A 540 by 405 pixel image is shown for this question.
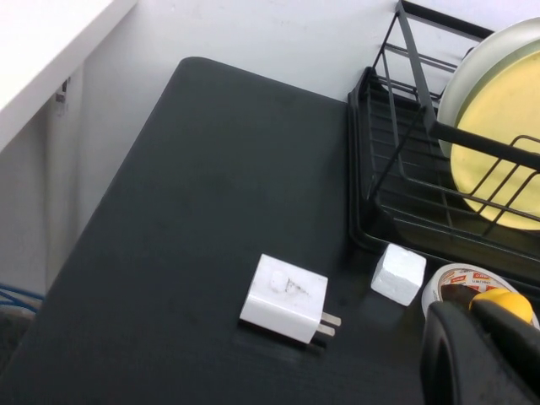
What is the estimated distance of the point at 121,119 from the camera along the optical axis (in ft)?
2.588

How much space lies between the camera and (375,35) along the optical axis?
2.152ft

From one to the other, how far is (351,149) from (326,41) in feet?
0.588

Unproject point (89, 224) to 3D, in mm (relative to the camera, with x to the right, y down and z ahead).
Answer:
(-137, 11, 394)

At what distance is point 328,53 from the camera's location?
0.678 meters

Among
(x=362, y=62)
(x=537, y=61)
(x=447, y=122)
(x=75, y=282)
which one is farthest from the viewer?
(x=362, y=62)

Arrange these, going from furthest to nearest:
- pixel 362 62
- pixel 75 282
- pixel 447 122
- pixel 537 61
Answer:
pixel 362 62, pixel 447 122, pixel 537 61, pixel 75 282

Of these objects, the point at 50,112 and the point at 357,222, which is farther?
the point at 50,112

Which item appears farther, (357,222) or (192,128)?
(192,128)

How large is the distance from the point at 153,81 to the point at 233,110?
21.2cm

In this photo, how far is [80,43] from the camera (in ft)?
1.698

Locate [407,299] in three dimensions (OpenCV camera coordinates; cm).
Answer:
(11.4, 7.3, 41.4)

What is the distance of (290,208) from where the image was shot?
1.558 feet

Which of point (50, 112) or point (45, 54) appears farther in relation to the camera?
point (50, 112)

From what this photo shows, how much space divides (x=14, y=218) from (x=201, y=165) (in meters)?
0.594

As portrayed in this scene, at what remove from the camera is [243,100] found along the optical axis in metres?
0.608

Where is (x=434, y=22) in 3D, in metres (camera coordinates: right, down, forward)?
(0.206, -0.230, 0.632)

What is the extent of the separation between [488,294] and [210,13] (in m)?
0.484

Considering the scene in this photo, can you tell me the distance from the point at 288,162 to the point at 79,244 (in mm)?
236

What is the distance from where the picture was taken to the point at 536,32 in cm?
46.7

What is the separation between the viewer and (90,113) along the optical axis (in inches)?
31.13

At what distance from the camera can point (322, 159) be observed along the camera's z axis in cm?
55.8

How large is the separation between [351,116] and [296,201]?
7.90 inches
